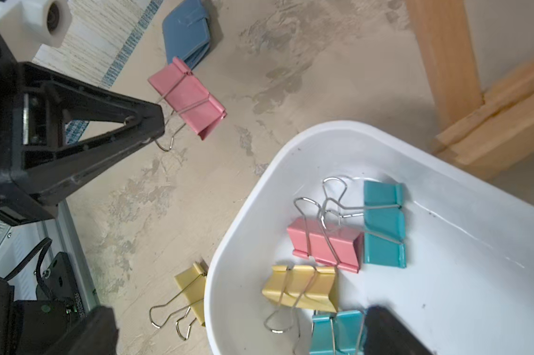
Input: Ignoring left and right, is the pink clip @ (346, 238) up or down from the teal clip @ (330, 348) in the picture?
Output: Up.
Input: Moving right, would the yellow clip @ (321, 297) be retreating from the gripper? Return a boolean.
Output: True
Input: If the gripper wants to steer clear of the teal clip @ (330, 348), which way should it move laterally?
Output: Left.
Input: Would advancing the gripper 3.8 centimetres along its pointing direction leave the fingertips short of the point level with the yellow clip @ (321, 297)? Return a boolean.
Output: True
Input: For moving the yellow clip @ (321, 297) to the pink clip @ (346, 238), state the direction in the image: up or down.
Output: Up.
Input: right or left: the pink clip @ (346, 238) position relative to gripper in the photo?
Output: Right.
